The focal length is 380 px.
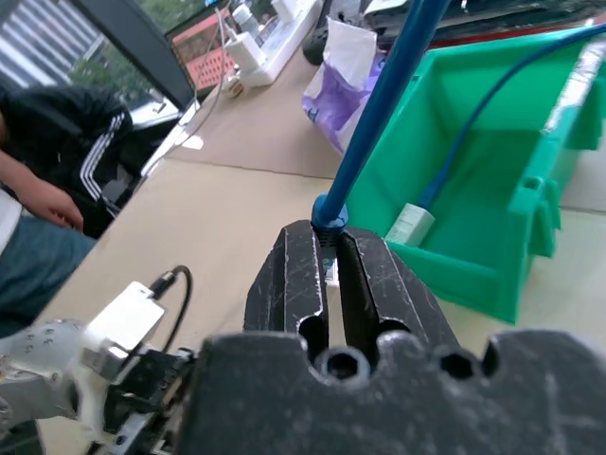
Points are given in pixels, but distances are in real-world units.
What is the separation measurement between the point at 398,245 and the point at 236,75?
21.58 inches

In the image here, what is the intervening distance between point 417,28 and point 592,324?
220 mm

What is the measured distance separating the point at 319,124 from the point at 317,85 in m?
0.038

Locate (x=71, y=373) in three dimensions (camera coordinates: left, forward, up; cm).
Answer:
(14.9, 24.3, -9.7)

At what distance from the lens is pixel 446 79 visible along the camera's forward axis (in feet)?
0.911

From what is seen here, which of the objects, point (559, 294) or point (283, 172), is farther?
point (283, 172)

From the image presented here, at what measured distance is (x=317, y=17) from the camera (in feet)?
2.202

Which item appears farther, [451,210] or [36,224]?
[36,224]

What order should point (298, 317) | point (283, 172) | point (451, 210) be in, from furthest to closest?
point (283, 172) > point (451, 210) > point (298, 317)

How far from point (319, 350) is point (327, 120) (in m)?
0.339

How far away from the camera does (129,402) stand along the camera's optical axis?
23.5 centimetres

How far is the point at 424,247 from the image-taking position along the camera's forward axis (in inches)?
10.81

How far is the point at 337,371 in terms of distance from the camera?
62mm

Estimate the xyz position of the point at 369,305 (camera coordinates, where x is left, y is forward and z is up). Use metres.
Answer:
(-0.013, 0.068, -0.014)

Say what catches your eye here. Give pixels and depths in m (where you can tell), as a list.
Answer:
- small pale connector (409, 225): 0.267 m
- blue cable (378, 105)

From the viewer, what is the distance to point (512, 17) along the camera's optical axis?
1.041 feet

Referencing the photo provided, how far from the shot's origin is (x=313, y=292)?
0.223ft

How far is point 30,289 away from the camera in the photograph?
81.6 cm
